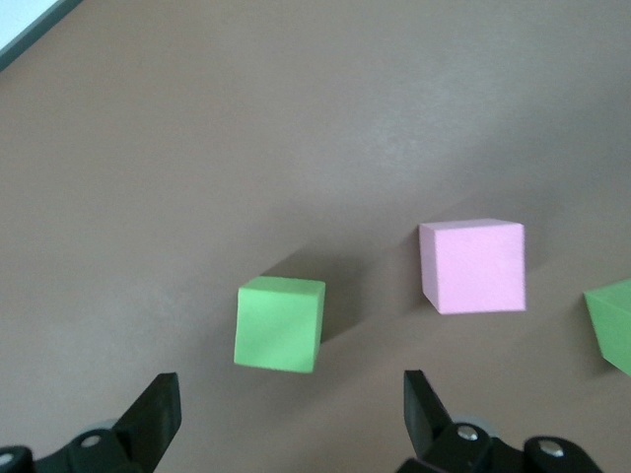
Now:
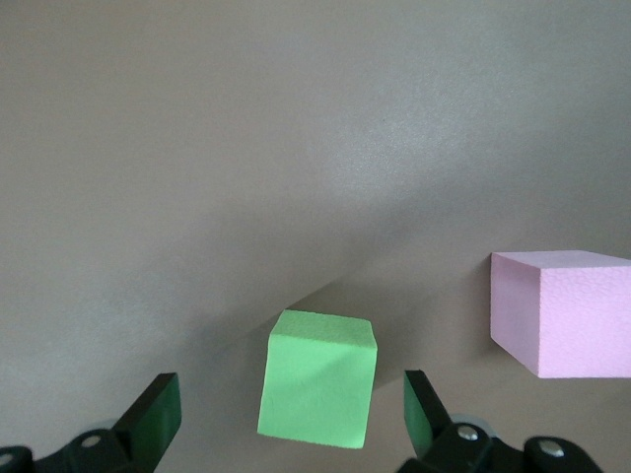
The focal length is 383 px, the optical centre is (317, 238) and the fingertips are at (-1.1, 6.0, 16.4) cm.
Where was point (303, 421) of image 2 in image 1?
[267, 352]
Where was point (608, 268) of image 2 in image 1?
[486, 228]
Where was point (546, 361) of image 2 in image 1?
[444, 300]
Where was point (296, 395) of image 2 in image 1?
[260, 333]
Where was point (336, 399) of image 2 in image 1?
[290, 335]
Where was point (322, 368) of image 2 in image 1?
[279, 312]
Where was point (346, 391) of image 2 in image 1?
[298, 329]
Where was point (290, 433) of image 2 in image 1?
[257, 361]
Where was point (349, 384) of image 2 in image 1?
[300, 324]
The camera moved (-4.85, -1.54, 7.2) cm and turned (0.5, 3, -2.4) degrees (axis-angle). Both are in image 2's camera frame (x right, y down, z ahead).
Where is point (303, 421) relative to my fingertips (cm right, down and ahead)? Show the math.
In image 1: (267, 352)
Lens distortion: small
Corrected for the turn = (267, 352) rotated by (-0.5, -3, 2.4) degrees = (241, 354)
Parallax in y = 354 - 421 = -67 px
Pixels from centre = 354 - 238 = 116 px
Depth = (focal length * move down - pixels from centre * move ahead) / parallax = (383 * (-1.54) - 116 * 7.2) / (-67) = (-589.82 - 835.2) / (-67) = -1425.02 / (-67) = 21.3 cm
Right of the camera = (x - centre x) * depth / focal length = (303 - 317) * 21.3 / 383 = -0.8 cm
Down from the camera = (y - centre y) * depth / focal length = (421 - 238) * 21.3 / 383 = 10.2 cm
From the fingertips = (right, down, depth) - fingertips = (-0.8, 10.2, 21.3) - (-1.1, 6.0, 16.4) = (0.3, 4.2, 4.9) cm
Between the fingers? no
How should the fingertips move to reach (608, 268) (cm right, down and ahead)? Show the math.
In image 1: (486, 228)
Lens distortion: small
Corrected for the turn = (486, 228) rotated by (-0.5, -3, 2.4) degrees = (463, 238)
Parallax in x = 463 - 608 = -145 px
Pixels from centre = 463 - 317 = 146 px
Depth = (focal length * move right - pixels from centre * move ahead) / parallax = (383 * (-4.85) - 146 * 7.2) / (-145) = (-1857.55 - 1051.2) / (-145) = -2908.75 / (-145) = 20.1 cm
Right of the camera: about 15.5 cm
Down from the camera: about 1.6 cm
From the fingertips = (right, down, depth) - fingertips = (15.5, 1.6, 20.1) - (-1.1, 6.0, 16.4) = (16.6, -4.4, 3.7) cm
Between the fingers? no
